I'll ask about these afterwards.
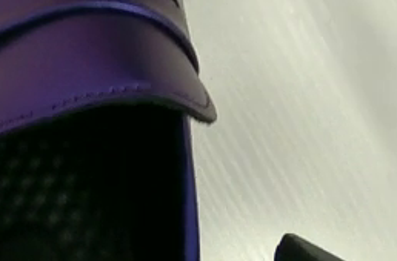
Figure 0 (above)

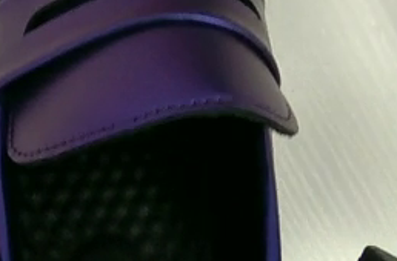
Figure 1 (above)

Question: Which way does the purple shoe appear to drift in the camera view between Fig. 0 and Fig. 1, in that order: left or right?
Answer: right

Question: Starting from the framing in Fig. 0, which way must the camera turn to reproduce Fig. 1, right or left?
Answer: left

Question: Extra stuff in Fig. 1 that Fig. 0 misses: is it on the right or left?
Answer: left

